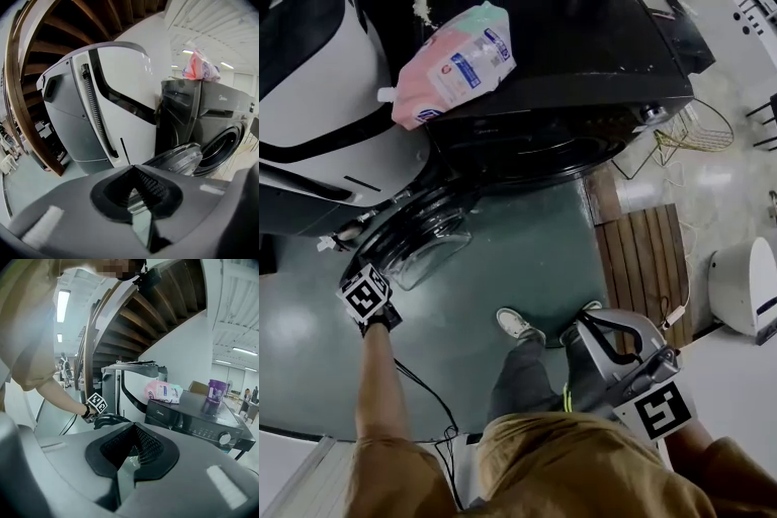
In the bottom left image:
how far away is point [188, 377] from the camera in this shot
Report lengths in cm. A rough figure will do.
Estimated at 132 cm.
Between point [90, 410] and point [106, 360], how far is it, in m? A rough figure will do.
About 1.60 m, straight-line.
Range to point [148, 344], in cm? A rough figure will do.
Its depth is about 168 cm.
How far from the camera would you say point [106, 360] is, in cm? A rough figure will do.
174 cm, roughly.
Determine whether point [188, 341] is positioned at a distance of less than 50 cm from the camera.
no
